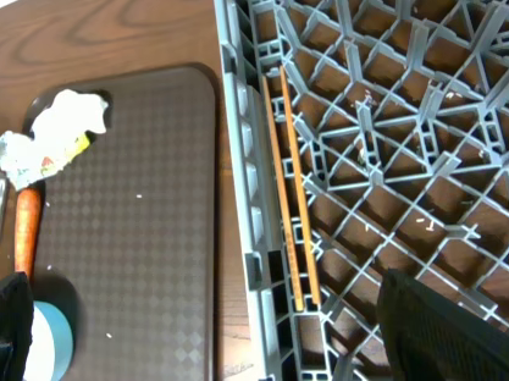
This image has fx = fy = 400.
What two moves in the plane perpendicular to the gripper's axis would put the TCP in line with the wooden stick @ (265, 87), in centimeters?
right by 5.8 centimeters, down by 3.5 centimeters
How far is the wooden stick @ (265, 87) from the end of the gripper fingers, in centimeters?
35.2 centimeters
